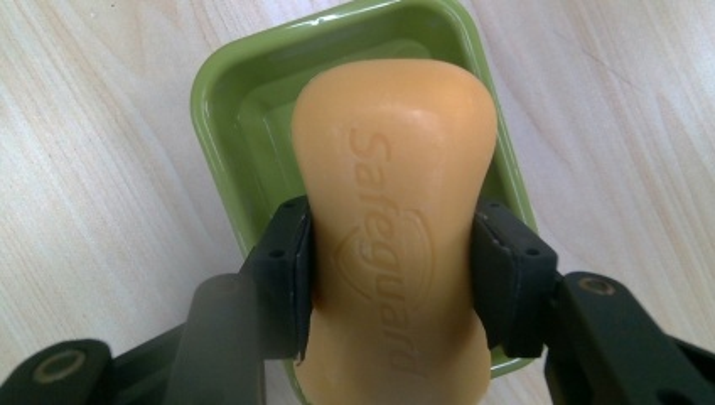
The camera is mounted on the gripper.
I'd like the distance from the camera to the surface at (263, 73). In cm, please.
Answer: about 12.1 cm
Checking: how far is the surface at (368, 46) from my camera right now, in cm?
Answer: about 12.9 cm
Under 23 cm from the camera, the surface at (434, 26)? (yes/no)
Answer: yes
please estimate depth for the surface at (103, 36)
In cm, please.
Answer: about 14.2 cm
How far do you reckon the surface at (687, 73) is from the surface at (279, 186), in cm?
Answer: about 17.5 cm
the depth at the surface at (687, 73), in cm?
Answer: about 15.3 cm
